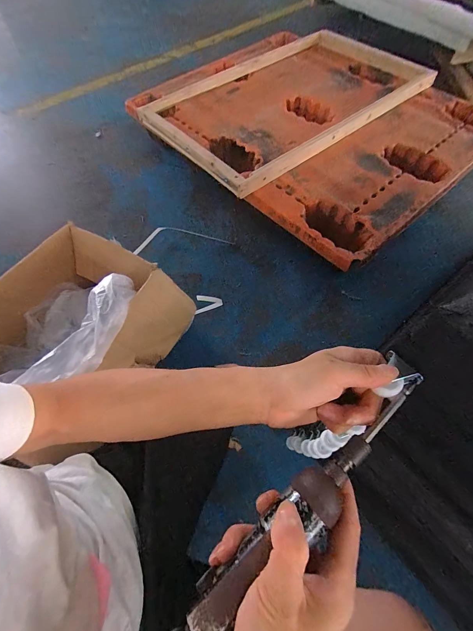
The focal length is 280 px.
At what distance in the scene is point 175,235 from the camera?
101.4 centimetres

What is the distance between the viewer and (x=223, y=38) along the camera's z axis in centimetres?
180.9

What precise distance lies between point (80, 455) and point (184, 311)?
0.357m

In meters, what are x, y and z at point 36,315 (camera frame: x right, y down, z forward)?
(-0.527, 0.000, 0.740)

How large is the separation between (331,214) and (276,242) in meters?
0.198

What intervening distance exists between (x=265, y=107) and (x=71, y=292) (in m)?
1.059

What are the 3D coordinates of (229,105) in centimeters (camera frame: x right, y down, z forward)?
(-2.8, -89.5, 119.9)

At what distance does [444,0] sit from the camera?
5.051 ft

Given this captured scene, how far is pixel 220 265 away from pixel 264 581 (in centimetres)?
86.0

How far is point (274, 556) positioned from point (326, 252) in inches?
29.46

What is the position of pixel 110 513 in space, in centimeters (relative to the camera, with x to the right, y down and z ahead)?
(-17.0, 26.7, 38.0)

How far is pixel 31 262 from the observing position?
70.0 centimetres

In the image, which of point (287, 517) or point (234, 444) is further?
point (234, 444)

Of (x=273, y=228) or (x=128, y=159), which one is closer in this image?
(x=273, y=228)

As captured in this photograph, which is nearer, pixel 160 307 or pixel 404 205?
pixel 160 307

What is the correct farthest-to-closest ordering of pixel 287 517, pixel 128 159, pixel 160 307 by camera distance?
pixel 128 159 → pixel 160 307 → pixel 287 517

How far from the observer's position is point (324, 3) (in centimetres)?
182.0

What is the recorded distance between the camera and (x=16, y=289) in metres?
0.707

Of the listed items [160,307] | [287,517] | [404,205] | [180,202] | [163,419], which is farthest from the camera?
[180,202]

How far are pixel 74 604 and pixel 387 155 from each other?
1.314 meters

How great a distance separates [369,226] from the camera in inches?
32.60

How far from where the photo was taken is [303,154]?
3.103 feet

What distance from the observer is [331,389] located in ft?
0.787
